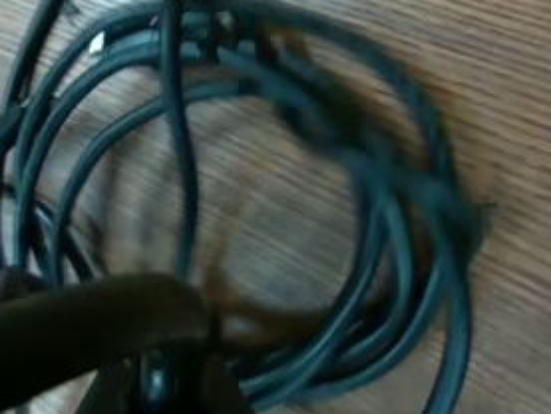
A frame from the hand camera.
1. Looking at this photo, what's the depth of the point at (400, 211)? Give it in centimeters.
From where the picture was taken, the point at (400, 211) is about 17.7 centimeters away.
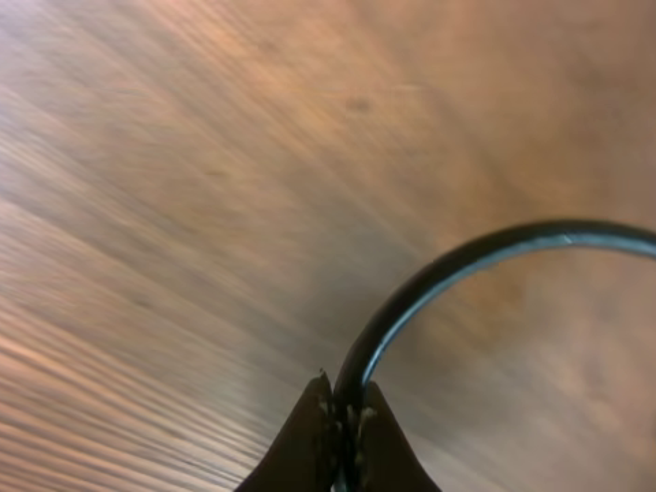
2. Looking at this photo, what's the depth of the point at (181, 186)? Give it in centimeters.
From where the picture was taken, the point at (181, 186) is about 17.1 centimeters away.
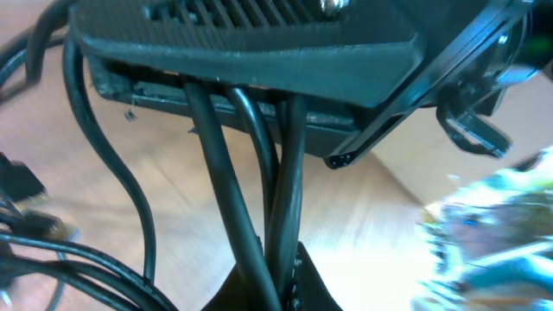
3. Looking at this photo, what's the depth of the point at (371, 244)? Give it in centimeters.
From where the picture was taken, the point at (371, 244) is about 54.9 centimeters away.
